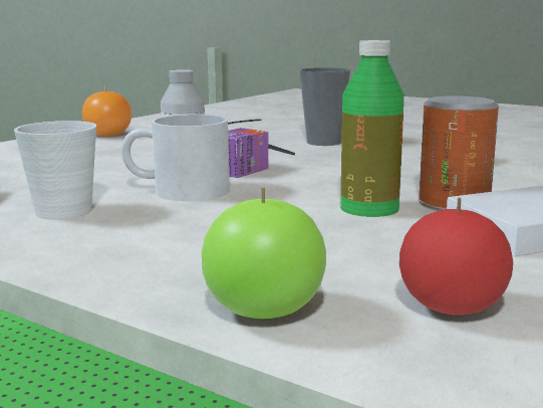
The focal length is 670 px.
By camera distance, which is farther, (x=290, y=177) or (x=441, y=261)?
(x=290, y=177)

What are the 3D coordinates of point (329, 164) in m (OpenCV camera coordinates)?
(0.078, -0.053, 0.885)

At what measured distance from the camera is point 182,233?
61.8 centimetres

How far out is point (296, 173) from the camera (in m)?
0.838

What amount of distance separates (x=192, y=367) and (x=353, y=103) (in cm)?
32.2

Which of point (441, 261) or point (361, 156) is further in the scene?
point (361, 156)

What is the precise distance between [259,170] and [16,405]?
3.403ft

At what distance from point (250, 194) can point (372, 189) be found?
154 millimetres

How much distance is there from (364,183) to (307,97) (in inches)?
14.33

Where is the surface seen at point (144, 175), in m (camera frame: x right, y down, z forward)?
(-0.143, -0.032, 0.752)

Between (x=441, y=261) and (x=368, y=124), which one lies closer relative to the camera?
(x=441, y=261)

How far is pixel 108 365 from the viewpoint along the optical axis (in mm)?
1718

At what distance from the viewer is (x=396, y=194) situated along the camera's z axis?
66.7 centimetres

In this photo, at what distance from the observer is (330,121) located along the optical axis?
98.9 centimetres

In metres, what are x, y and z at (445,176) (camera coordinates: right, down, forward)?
(0.174, -0.028, 0.662)

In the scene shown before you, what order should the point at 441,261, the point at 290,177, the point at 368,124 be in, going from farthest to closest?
the point at 290,177
the point at 368,124
the point at 441,261

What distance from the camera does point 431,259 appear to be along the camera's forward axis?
421 millimetres

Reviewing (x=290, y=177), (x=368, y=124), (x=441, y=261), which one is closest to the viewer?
(x=441, y=261)

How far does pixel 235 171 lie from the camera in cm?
81.5

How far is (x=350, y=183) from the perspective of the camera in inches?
26.05

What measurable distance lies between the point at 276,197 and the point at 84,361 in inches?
46.96

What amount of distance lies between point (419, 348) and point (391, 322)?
0.037 metres

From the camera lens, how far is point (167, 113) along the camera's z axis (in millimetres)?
834
